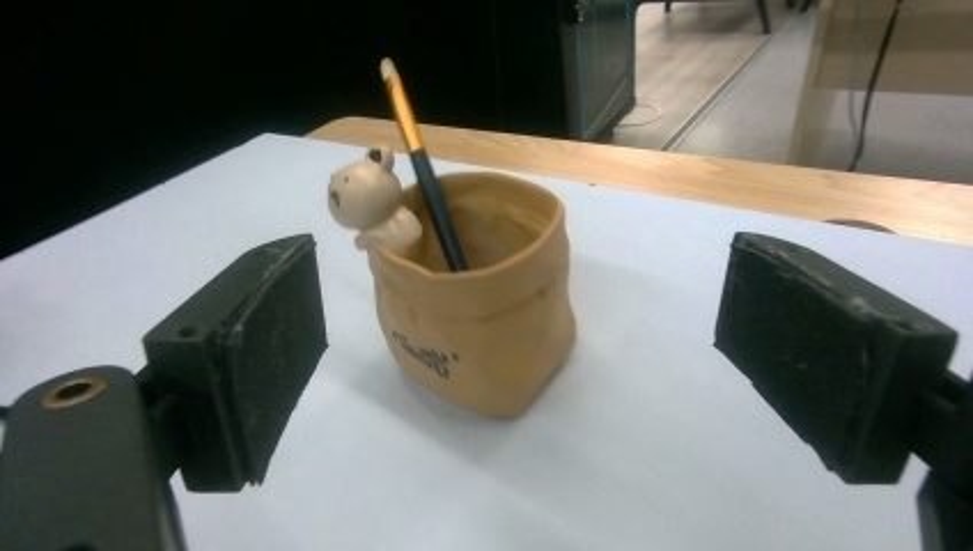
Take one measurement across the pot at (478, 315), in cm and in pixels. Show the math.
Real span: about 10.0 cm
Edge pixels: (463, 172), (479, 413)
Span in the image = sqrt((479 - 463)^2 + (413 - 172)^2) = 242 px
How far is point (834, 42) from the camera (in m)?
1.167
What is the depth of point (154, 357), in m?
0.065
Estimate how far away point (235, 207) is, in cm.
41.4
